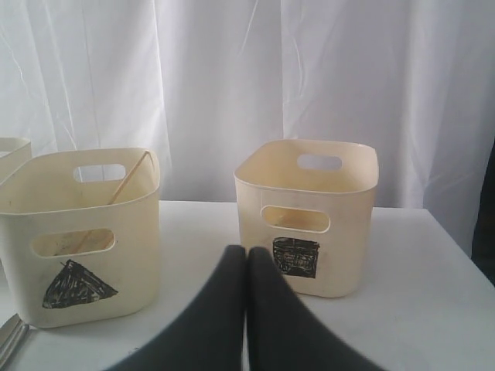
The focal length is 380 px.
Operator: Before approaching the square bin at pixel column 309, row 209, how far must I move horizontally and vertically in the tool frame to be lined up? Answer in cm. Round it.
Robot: You'd move 8 cm right and 12 cm down.
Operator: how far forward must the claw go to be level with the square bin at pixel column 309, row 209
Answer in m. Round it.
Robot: That'd be 0.29 m.
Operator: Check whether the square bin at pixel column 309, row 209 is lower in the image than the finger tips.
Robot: No.
